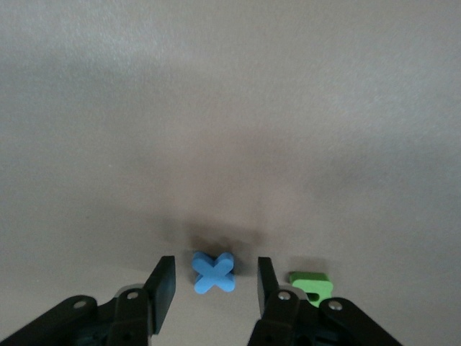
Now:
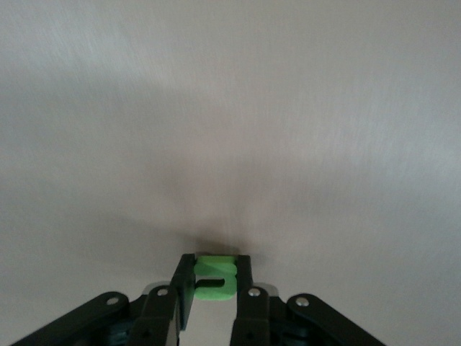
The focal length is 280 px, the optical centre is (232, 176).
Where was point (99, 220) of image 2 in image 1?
[191, 218]
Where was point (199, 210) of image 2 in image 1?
[292, 207]
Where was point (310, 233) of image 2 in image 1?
[402, 227]
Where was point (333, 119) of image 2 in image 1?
[437, 111]
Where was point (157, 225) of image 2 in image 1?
[249, 222]
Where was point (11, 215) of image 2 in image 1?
[104, 215]
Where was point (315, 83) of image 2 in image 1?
[421, 73]
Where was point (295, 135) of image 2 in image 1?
[395, 128]
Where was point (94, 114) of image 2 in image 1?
[188, 112]
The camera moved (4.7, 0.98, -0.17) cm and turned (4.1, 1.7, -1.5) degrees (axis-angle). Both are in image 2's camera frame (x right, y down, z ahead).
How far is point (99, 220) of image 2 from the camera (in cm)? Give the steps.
Match in image 1: (191, 218)
Lens distortion: small
Without the rotation = (191, 218) rotated by (-4.1, -1.7, 1.5) degrees = (180, 238)
Parallax in x = 180 − 99 = 81 px
Pixels from centre = 180 − 232 = -52 px
Depth = (focal length × move right − pixels from centre × move ahead) / parallax = (280 × 4.7 − (-52) × (-0.17)) / 81 = (1316 − 8.84) / 81 = 1307.16 / 81 = 16.1 cm
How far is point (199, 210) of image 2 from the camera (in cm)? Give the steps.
Match in image 1: (292, 207)
Lens distortion: small
Without the rotation = (292, 207) rotated by (-4.1, -1.7, 1.5) degrees = (283, 229)
Parallax in x = 283 − 199 = 84 px
Pixels from centre = 283 − 232 = 51 px
Depth = (focal length × move right − pixels from centre × move ahead) / parallax = (280 × 4.7 − 51 × (-0.17)) / 84 = (1316 − (-8.67)) / 84 = 1324.67 / 84 = 15.8 cm
